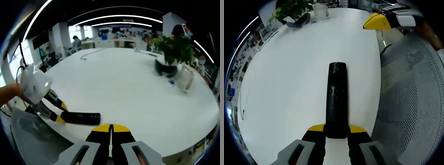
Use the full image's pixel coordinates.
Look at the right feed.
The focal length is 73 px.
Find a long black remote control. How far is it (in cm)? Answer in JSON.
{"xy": [337, 96], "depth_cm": 11.9}
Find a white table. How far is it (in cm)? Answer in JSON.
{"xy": [292, 75], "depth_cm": 16.5}
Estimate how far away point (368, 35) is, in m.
0.221
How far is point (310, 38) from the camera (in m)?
0.220
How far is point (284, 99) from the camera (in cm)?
14.4
